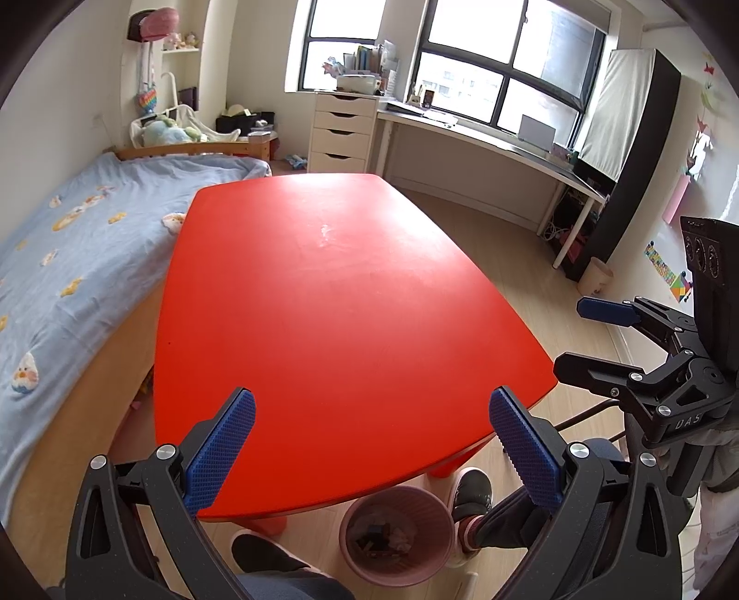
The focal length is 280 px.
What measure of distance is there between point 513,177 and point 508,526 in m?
2.071

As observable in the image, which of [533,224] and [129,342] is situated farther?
[533,224]

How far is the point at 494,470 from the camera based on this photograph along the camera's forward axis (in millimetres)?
670

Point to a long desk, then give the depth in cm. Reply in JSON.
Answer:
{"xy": [485, 139], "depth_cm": 125.8}

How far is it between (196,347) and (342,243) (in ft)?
0.952

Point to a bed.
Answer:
(60,259)

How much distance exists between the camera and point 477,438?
26.4cm

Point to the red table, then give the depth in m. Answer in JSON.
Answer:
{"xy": [342, 296], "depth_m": 0.382}

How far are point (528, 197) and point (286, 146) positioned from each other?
188.4 centimetres

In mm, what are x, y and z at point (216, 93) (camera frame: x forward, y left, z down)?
(1339, 1118, -1559)

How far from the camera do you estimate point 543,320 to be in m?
1.188

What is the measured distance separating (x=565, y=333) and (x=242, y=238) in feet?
4.504

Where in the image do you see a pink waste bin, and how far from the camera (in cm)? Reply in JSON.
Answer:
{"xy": [398, 536], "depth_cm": 50.6}

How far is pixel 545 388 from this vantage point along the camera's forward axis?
12.62 inches

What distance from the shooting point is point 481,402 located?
0.296 meters

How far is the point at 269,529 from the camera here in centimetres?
42.4

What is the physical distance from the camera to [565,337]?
1.133m

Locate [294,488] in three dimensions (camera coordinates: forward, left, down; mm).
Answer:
(205, 67, 152)

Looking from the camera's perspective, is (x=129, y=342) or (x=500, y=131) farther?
(x=500, y=131)

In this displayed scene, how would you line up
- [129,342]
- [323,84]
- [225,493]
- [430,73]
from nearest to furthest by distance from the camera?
[225,493]
[129,342]
[430,73]
[323,84]

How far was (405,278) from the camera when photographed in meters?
0.432
